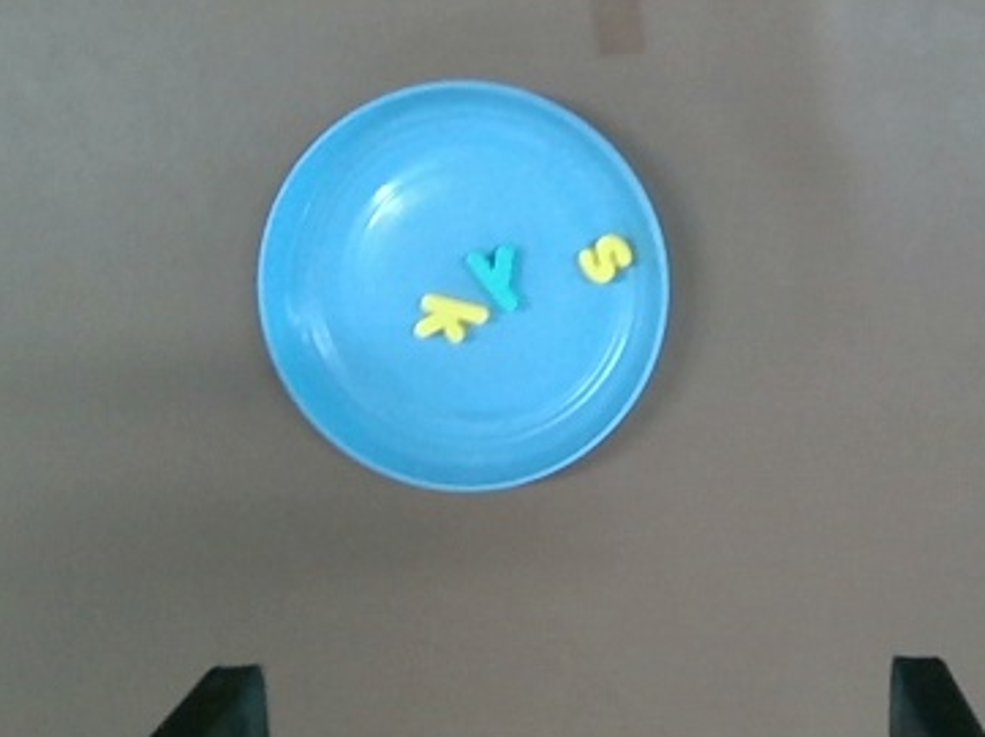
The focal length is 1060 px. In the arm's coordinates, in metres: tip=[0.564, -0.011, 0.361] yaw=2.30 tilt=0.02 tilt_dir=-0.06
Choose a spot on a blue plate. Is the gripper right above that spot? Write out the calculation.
Blue plate: pixel (439, 175)
Spot straight below the gripper: (643, 335)
Gap right in the picture ≈ -0.099 m
Gap up in the picture ≈ 0.079 m
Picture right, in the arm's axes = (cos(yaw), sin(yaw)) = (cos(2.30), sin(2.30)) = (-0.666, 0.746)
Picture up, in the arm's axes = (-sin(yaw), cos(yaw)) = (-0.746, -0.666)
Move = gap right × picture right + gap up × picture up = -0.099 × (-0.666, 0.746) + 0.079 × (-0.746, -0.666) = (0.007, -0.126) m
Target = tip + move = (0.564, -0.011) + (0.007, -0.126) = (0.571, -0.137) m
Length of the move = √(0.007² + (-0.126)²) = 0.126 m
Lined up (within 0.02 m)? 0.126 ≥ 0.02, so no
